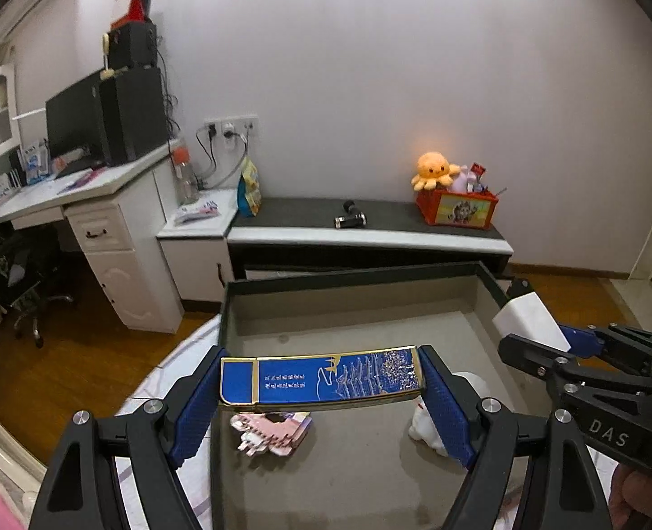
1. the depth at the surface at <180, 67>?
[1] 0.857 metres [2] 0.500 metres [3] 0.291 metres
1
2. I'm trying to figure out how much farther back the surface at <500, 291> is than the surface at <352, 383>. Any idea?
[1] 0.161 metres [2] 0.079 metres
1
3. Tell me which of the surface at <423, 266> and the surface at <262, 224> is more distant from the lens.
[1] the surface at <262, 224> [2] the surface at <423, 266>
1
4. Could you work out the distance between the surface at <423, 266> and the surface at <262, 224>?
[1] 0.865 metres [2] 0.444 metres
1
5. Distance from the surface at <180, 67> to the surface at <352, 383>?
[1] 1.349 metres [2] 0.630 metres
1
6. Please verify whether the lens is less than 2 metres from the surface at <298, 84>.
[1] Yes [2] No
1
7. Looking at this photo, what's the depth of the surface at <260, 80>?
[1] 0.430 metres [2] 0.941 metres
2
